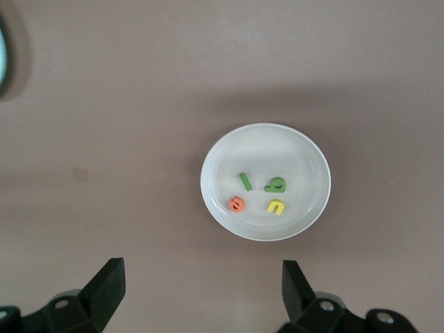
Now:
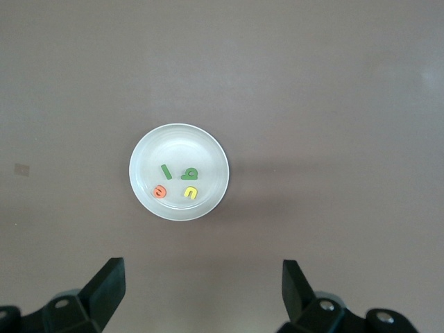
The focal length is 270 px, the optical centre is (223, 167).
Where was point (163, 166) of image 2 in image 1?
[242, 175]
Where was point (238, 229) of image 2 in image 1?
[333, 251]
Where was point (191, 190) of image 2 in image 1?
[276, 204]
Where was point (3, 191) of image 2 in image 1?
[64, 195]
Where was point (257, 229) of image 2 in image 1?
[358, 252]
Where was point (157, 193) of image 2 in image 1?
[234, 207]
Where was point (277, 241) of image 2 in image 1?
[382, 267]
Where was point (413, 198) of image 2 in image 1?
out of view
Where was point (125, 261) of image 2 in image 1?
[196, 274]
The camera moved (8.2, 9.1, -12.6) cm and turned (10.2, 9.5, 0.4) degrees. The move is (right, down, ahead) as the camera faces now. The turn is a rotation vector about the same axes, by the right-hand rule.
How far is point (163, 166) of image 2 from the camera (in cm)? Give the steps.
Same point in image 1: (242, 175)
Lens distortion: small
Without the rotation = (242, 175) rotated by (-10.2, -9.5, -0.4) degrees = (197, 224)
Disparity in y = 224 - 166 = 58 px
Pixels from centre = 224 - 167 = 57 px
Depth = (focal length * move down - pixels from centre * move ahead) / disparity = (270 * 9.1 - 57 * (-12.6)) / 58 = (2457 - (-718.2)) / 58 = 3175.2 / 58 = 54.7 cm
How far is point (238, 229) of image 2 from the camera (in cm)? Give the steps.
Same point in image 1: (333, 251)
Lens distortion: small
Without the rotation = (333, 251) rotated by (-10.2, -9.5, -0.4) degrees = (290, 301)
Disparity in y = 301 - 229 = 72 px
Pixels from centre = 301 - 167 = 134 px
Depth = (focal length * move down - pixels from centre * move ahead) / disparity = (270 * 9.1 - 134 * (-12.6)) / 72 = (2457 - (-1688.4)) / 72 = 4145.4 / 72 = 57.6 cm
